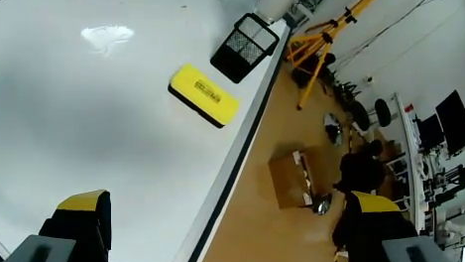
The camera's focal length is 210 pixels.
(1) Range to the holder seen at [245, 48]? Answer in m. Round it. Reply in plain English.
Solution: In this image, the depth of the holder seen at [245, 48] is roughly 0.34 m.
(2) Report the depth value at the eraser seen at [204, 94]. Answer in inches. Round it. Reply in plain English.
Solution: Relative to the camera, the eraser seen at [204, 94] sits at a depth of 12 in.
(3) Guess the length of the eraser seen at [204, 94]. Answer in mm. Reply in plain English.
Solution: The length of the eraser seen at [204, 94] is about 112 mm.
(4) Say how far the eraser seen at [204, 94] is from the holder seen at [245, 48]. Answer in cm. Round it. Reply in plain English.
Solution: The straight-line distance between the eraser seen at [204, 94] and the holder seen at [245, 48] is 11 cm.
